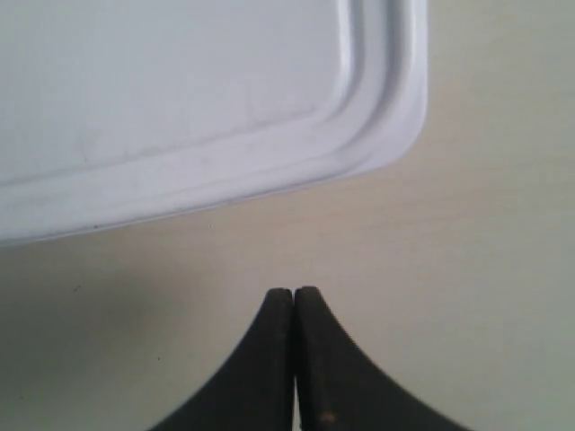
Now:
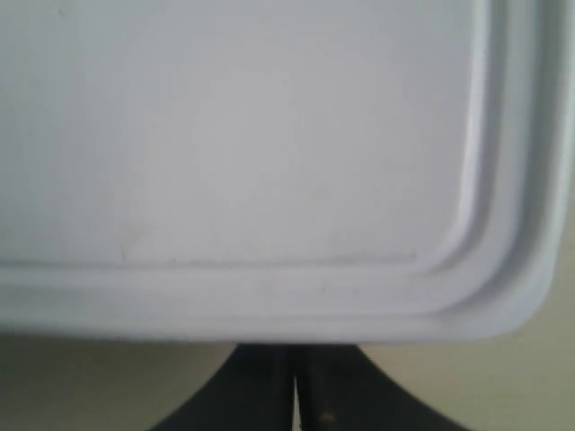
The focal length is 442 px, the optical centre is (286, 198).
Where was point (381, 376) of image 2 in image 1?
on the gripper
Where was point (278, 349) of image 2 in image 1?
on the gripper
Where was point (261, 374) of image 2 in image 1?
on the gripper
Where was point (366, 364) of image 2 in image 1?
on the gripper
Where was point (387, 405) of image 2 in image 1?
on the gripper
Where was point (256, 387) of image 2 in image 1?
on the gripper
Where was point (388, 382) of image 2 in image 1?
on the gripper
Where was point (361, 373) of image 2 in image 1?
on the gripper
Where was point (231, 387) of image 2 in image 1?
on the gripper
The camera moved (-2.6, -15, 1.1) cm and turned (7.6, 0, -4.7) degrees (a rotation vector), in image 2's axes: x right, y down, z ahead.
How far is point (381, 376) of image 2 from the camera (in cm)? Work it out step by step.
Same point in image 1: it moves with the camera, so can't triangulate
Depth ~ 7.6 cm
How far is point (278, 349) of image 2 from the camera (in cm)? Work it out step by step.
Same point in image 1: it moves with the camera, so can't triangulate
Depth ~ 8.7 cm
